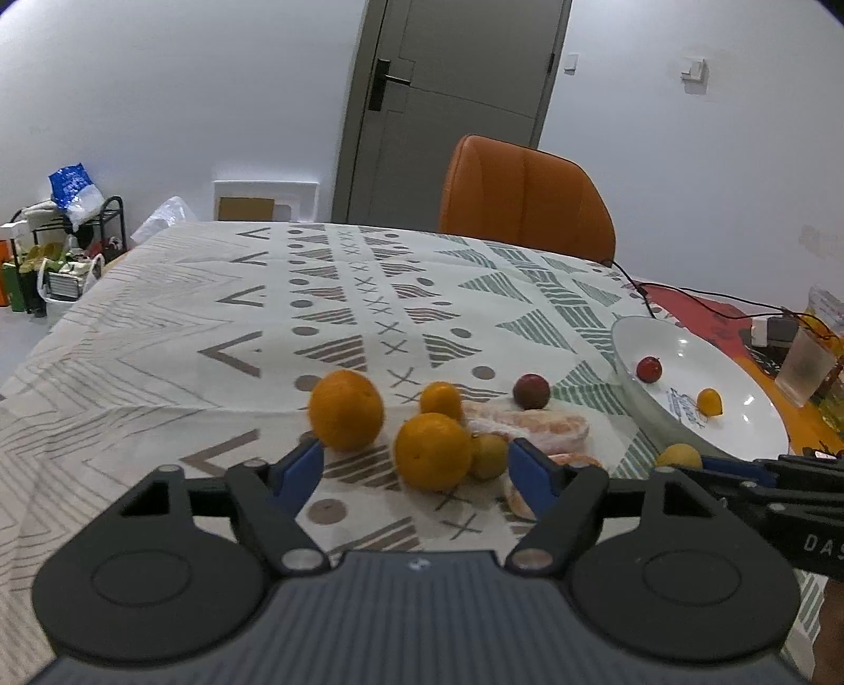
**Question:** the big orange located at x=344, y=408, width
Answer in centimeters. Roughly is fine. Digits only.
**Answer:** 4

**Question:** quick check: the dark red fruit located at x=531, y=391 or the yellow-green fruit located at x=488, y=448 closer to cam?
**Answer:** yellow-green fruit

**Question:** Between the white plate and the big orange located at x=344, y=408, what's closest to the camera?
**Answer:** big orange

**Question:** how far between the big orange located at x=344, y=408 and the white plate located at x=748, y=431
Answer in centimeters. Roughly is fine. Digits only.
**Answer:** 35

